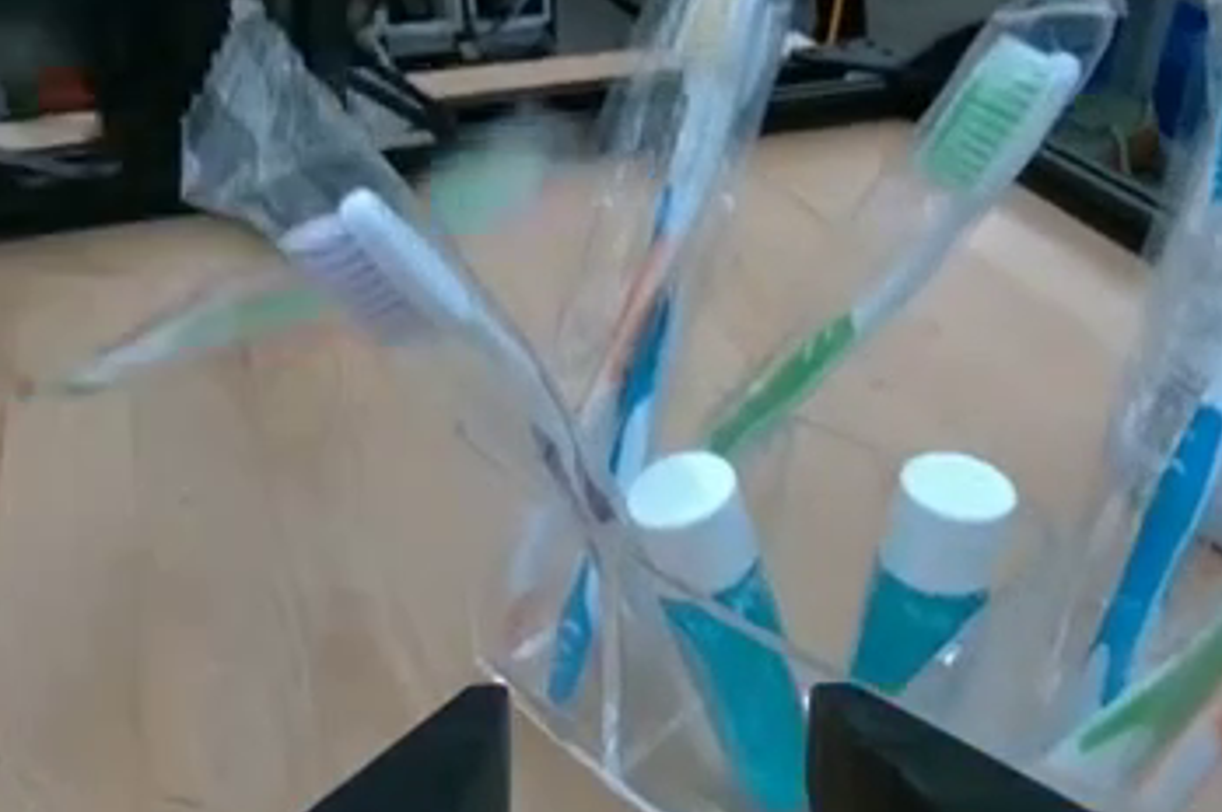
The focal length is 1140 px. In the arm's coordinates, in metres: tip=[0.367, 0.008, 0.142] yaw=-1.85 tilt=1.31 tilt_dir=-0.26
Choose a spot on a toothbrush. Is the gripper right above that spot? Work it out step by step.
Toothbrush: at (1020, 85)
Going straight down, the gripper lands: below the picture
Offset right in the picture ≈ 0.073 m
Offset up in the picture ≈ 0.127 m
Picture right, in the arm's axes = (cos(yaw), sin(yaw)) = (cos(-1.85), sin(-1.85)) = (-0.276, -0.961)
Picture up, in the arm's axes = (-sin(yaw), cos(yaw)) = (0.961, -0.276)
Move = offset right * picture right + offset up * picture up = 0.073 * (-0.276, -0.961) + 0.127 * (0.961, -0.276) = (0.102, -0.105) m
New position = tip + move = (0.367, 0.008) + (0.102, -0.105) = (0.469, -0.097) m
Distance to move = sqrt(0.102^2 + (-0.105)^2) = 0.146 m
Lined up (within 0.02 m)? 0.146 >= 0.02, so no
